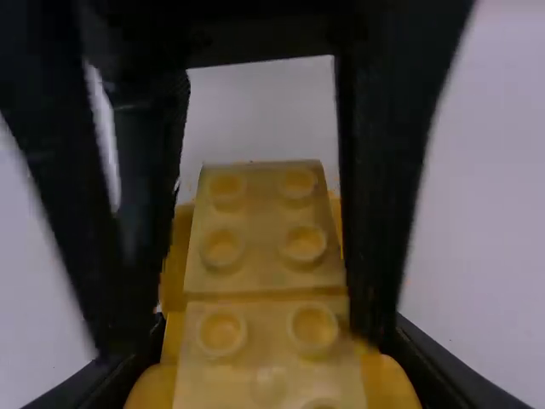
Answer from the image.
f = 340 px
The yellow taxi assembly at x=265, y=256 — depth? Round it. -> Around 7 cm.
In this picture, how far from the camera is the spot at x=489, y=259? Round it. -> 11 cm, roughly.
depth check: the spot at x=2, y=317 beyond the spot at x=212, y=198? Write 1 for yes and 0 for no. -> 1
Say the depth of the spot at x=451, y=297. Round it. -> Depth: 11 cm.
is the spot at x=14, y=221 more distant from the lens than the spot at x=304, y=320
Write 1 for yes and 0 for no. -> 1
